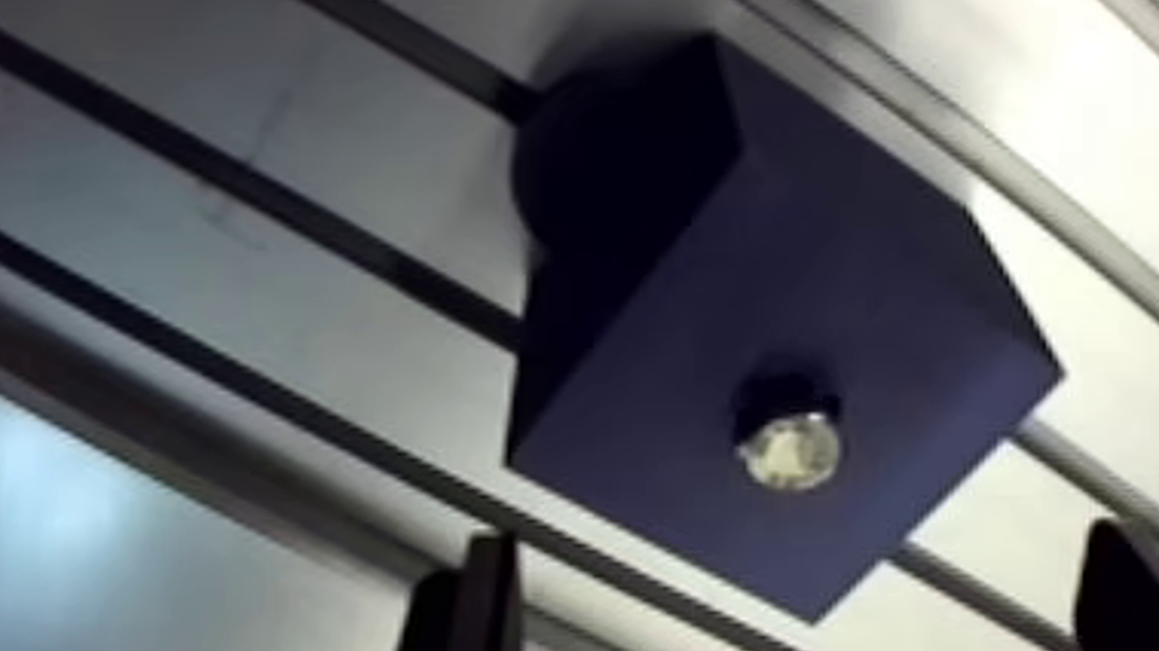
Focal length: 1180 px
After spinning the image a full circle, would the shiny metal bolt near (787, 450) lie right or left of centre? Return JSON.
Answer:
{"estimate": "right"}
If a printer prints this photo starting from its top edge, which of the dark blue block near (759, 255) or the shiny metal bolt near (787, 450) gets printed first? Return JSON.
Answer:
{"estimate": "the dark blue block"}
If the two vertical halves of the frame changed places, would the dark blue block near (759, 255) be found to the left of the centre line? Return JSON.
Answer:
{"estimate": "yes"}
